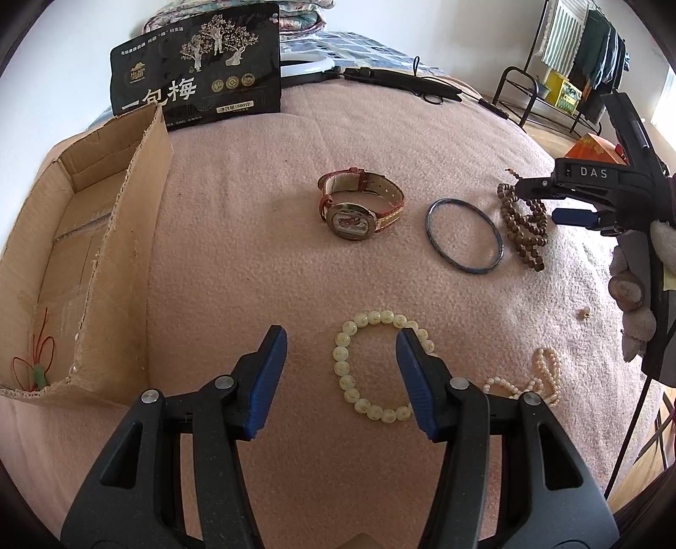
> Give me the range from the camera to the red-strapped watch located at 359,207. Use inches. Tell me briefly.
6.2 in or so.
> Guess how far the black snack bag located at 199,63 is from the lens. Use inches. Tell me briefly.
8.2 in or so.
> Depth estimate for pixel 329,406, please. Use inches. Tell me briefly.
4.6 in, roughly.
> the depth at the pink blanket located at 262,237, in inches? Answer in a sentence.
That's 6.6 in.
> how far past pixel 292,419 is pixel 471,84, depth-wise
Use inches. Tell me briefly.
Around 53.7 in, I think.
> Find the distance between the pink blanket located at 262,237 and the red-strapped watch located at 359,207. Use inches. Answer in a sentence.
I get 2.6 in.
> In this image, is pixel 337,334 over 3 in away from the camera? True or false?
True
